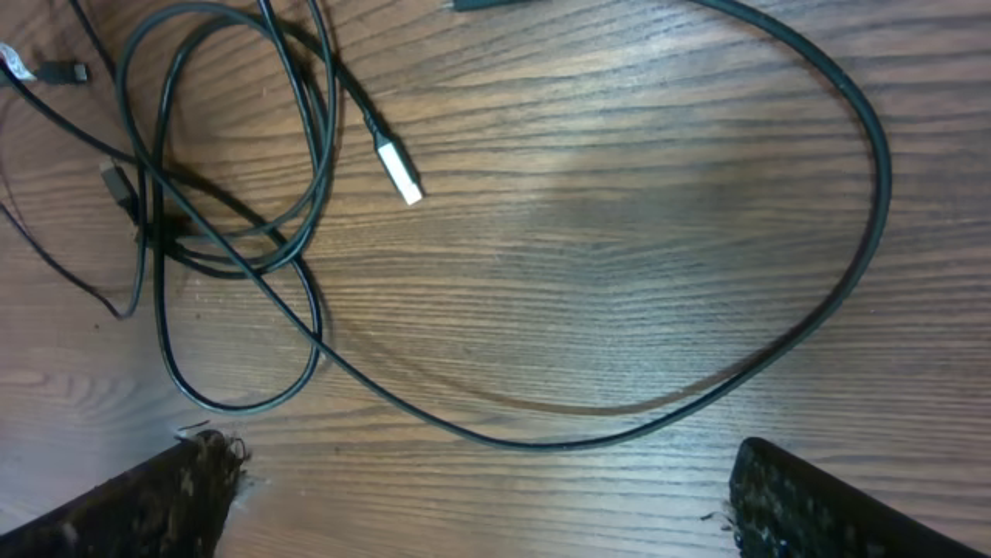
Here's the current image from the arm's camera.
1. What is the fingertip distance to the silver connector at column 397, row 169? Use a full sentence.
The gap from the gripper tips to the silver connector at column 397, row 169 is around 6.3 in.
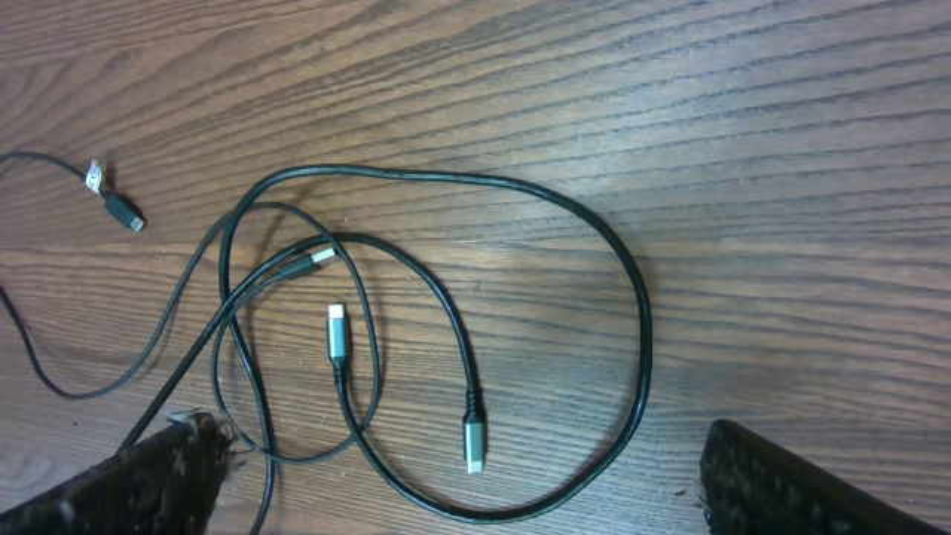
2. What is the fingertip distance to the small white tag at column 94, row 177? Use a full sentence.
The gap from the gripper tips to the small white tag at column 94, row 177 is around 12.7 in.
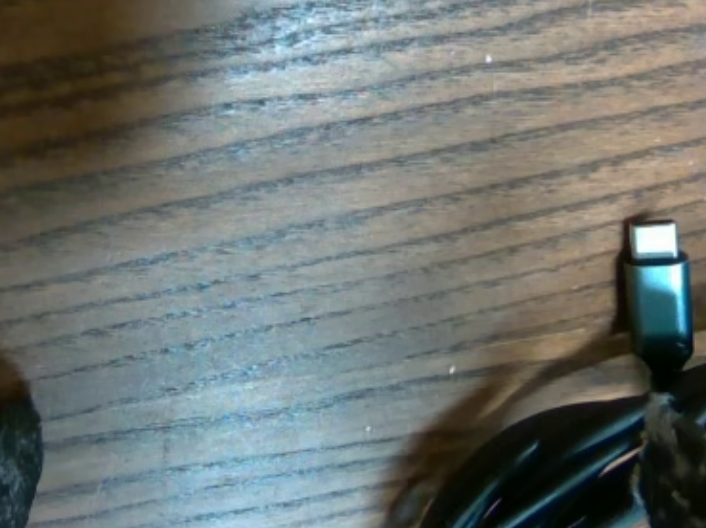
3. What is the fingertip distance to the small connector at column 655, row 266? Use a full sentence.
The gap from the gripper tips to the small connector at column 655, row 266 is around 2.7 in.
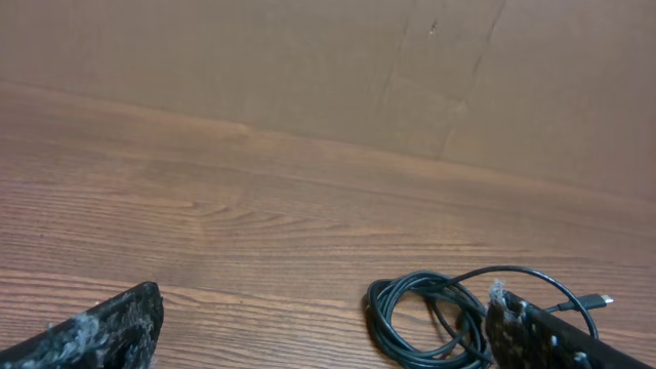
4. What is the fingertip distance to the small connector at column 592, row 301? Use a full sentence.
The gap from the gripper tips to the small connector at column 592, row 301 is around 11.9 in.
